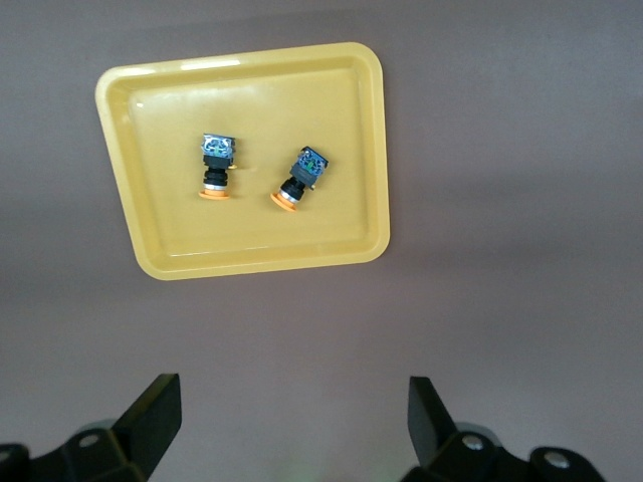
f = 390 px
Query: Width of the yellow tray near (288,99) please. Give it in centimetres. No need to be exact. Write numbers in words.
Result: thirty-three centimetres
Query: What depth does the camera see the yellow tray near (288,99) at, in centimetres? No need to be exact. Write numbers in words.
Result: forty-eight centimetres
